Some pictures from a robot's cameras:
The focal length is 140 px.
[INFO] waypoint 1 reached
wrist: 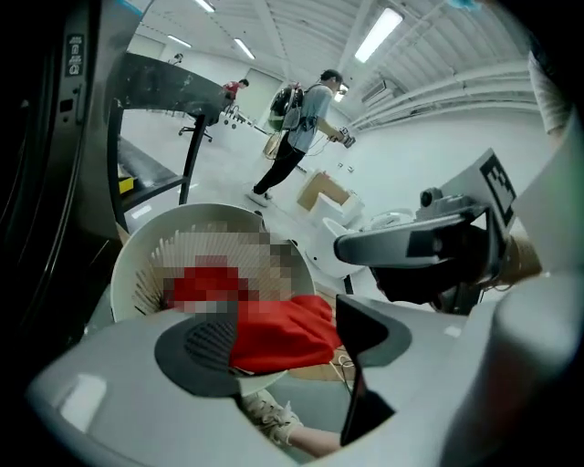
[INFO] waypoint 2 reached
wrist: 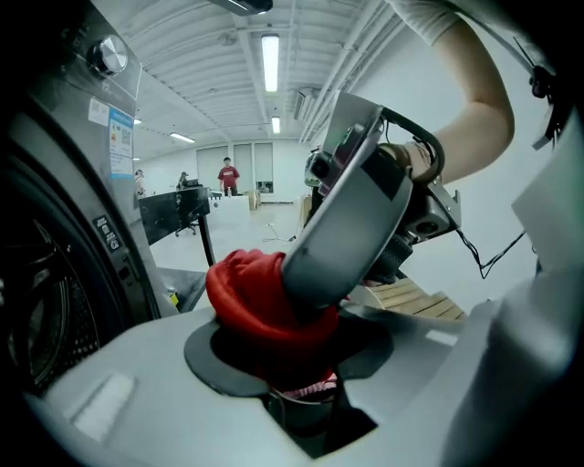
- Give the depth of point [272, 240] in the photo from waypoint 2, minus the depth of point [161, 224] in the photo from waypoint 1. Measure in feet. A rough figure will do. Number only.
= 6
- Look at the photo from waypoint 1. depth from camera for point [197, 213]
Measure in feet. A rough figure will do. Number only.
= 1
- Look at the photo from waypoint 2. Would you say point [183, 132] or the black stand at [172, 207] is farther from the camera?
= point [183, 132]
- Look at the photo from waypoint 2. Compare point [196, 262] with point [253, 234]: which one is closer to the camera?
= point [196, 262]
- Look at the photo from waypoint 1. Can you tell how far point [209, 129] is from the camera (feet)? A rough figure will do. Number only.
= 7
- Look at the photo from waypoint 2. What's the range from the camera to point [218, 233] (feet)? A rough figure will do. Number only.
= 8
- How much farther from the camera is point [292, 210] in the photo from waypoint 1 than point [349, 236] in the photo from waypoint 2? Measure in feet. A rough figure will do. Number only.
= 6
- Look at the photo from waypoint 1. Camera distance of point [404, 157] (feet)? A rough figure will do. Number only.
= 5
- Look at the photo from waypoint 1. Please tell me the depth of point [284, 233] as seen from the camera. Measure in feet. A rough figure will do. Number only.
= 5
